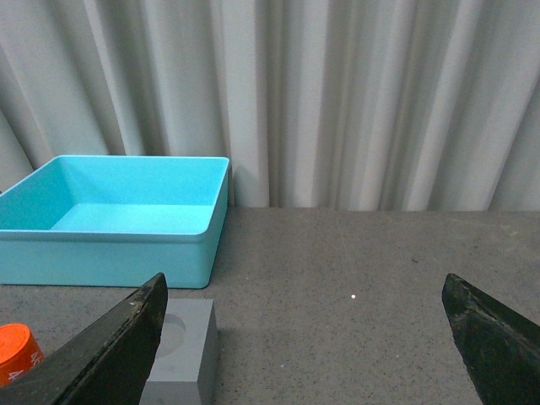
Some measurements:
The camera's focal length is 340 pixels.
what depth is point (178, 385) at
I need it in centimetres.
Roughly 27.1 centimetres from the viewpoint.
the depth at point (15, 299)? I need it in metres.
The camera is 0.445 metres from point (15, 299).
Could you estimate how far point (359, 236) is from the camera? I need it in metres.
The camera is 0.577 metres from point (359, 236).
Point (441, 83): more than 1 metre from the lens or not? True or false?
false
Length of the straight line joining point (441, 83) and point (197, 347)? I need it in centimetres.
Close to 51.9 centimetres.
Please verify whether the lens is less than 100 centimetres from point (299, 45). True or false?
true
